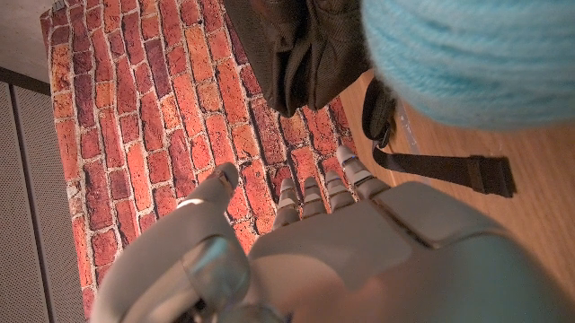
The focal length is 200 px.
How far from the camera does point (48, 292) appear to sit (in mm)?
975

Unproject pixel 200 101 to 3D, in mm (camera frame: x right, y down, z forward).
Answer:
(-241, -174, 584)

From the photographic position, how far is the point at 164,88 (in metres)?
0.616

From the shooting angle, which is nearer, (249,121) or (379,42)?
(379,42)

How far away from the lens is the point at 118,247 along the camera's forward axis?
56.7cm

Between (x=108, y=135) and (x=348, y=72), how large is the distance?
0.751 metres

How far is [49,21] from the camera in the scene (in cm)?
73.6

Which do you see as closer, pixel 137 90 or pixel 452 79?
pixel 452 79

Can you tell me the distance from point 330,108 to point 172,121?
46.8 centimetres

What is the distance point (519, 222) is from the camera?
0.503ft

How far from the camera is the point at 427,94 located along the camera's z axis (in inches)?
2.98

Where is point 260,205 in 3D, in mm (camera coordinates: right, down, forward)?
(-58, 95, 527)

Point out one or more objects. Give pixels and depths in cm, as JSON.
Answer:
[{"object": "strap", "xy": [445, 168], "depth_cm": 21.2}, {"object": "yarn", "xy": [467, 54], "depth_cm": 5.6}]

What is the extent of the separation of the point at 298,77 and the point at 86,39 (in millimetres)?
911

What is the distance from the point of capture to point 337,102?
54.6 centimetres

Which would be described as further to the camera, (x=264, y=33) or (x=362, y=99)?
(x=362, y=99)

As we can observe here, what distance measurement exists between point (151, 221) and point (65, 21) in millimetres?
777

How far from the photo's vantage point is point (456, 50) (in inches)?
2.25
